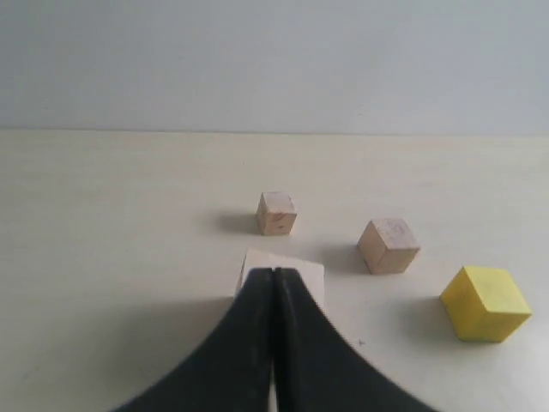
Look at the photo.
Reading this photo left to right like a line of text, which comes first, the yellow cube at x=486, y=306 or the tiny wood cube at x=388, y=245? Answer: the tiny wood cube
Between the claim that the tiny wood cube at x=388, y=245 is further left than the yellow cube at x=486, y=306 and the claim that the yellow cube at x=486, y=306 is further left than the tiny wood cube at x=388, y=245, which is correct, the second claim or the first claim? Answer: the first claim
